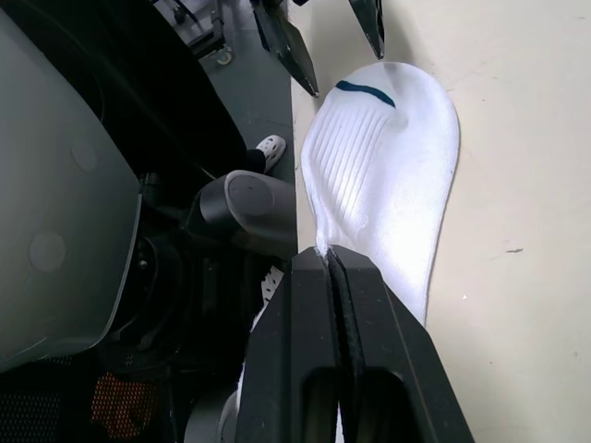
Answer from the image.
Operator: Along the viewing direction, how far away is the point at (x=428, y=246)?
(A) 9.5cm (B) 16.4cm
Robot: B
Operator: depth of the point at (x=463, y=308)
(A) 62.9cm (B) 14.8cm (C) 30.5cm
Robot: B
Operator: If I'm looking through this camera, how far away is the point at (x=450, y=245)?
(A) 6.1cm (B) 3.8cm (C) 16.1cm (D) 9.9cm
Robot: C
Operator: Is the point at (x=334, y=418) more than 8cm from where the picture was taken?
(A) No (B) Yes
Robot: A
